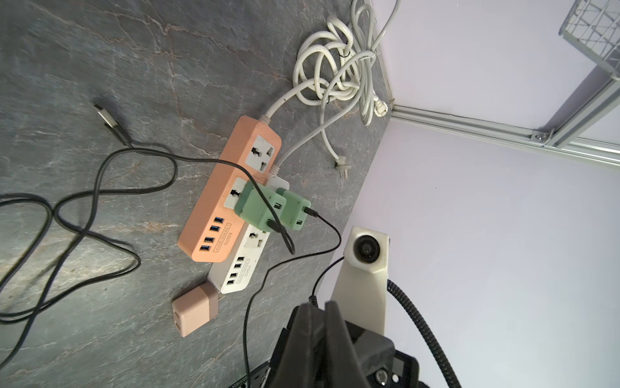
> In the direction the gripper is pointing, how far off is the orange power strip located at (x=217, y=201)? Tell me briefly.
14 centimetres ahead.
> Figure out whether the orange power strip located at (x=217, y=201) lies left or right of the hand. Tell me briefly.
Going by the photo, left.
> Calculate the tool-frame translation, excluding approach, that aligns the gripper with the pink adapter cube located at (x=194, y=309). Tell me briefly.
Go 14 centimetres left and 15 centimetres down.
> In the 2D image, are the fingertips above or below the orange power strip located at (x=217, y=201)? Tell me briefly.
In the 2D image, the fingertips are below the orange power strip located at (x=217, y=201).
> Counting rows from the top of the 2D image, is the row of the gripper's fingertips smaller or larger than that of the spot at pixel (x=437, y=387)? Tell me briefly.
The row number is smaller for the gripper's fingertips.
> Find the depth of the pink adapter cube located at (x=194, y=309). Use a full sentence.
The pink adapter cube located at (x=194, y=309) sits about 26 centimetres away.
